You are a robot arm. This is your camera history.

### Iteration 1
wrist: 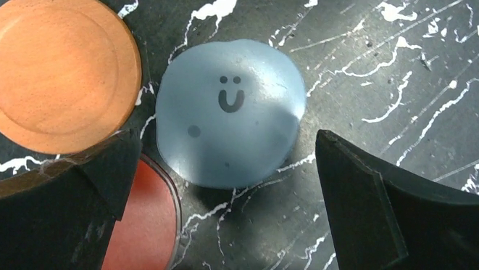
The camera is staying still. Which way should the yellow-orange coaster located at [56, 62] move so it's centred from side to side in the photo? right
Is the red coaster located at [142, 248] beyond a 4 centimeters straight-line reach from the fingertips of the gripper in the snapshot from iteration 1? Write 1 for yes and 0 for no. 1
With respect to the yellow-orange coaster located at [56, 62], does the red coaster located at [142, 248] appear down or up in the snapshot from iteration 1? down

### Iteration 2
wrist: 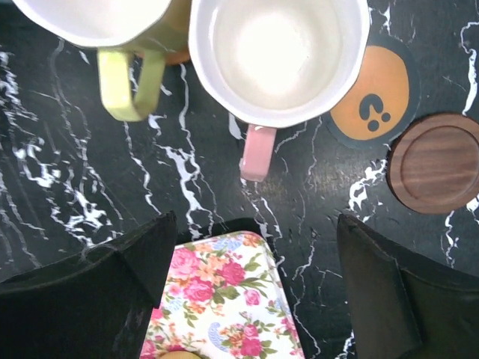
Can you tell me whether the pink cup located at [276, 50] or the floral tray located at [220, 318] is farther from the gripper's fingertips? the floral tray
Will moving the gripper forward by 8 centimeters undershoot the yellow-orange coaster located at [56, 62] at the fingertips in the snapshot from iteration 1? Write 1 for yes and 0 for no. 0
